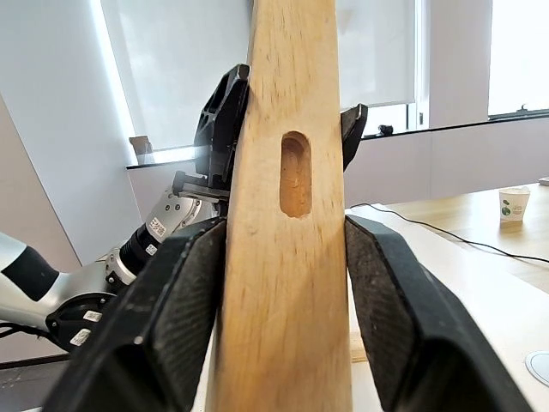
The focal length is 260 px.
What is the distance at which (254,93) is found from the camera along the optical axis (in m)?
0.099

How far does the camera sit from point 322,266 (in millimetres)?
85

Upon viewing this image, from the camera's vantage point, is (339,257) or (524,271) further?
(524,271)

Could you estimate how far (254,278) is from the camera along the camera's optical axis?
0.253 feet

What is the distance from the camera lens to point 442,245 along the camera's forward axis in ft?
2.096

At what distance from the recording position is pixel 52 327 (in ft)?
0.891

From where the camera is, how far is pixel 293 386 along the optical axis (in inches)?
2.85

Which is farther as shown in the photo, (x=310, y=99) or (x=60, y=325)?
(x=60, y=325)

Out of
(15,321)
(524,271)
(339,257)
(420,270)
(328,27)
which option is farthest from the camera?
(524,271)

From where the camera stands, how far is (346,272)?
9.2cm

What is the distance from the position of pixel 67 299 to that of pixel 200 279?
0.994ft

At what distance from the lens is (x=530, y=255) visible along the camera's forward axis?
573 mm

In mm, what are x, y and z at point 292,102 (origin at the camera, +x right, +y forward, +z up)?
(5, 101, 43)

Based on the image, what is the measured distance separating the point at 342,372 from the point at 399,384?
2.5 cm

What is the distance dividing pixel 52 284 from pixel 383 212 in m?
0.874

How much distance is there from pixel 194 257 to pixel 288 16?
4.26 inches

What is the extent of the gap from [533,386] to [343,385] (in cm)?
37.2

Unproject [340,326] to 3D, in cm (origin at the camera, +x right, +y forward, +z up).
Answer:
(1.9, 8.3, -3.6)

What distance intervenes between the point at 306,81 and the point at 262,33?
29 millimetres

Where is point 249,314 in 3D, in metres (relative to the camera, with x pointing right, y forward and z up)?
(-0.009, 0.075, -0.029)

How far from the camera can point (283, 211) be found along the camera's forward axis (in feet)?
0.309

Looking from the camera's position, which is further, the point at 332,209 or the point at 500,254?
the point at 500,254

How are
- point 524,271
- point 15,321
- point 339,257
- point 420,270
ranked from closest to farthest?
point 420,270
point 339,257
point 15,321
point 524,271
